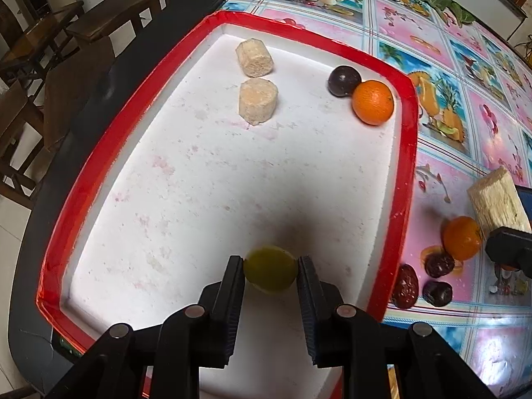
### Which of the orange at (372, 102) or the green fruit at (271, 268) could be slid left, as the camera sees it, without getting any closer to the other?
the green fruit

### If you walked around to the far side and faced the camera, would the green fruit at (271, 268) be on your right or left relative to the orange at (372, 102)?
right

